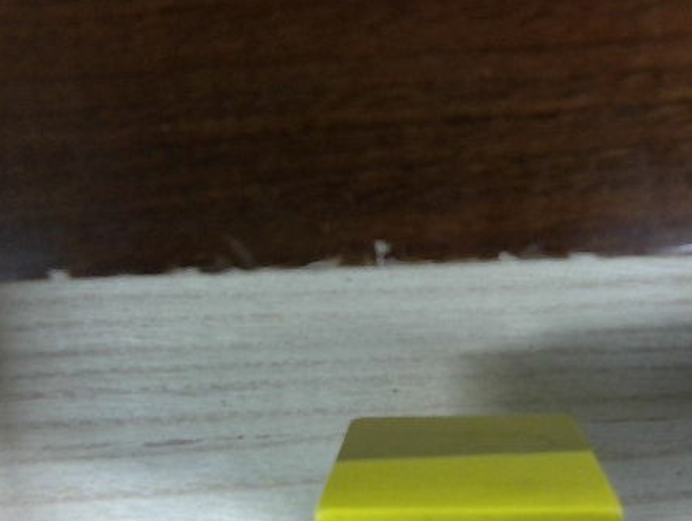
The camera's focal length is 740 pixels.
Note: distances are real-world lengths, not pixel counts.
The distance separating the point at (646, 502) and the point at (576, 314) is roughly 6 centimeters.
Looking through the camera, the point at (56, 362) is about 20 centimeters away.
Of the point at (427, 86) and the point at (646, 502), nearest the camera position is the point at (427, 86).
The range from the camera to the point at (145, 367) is 20 centimeters.
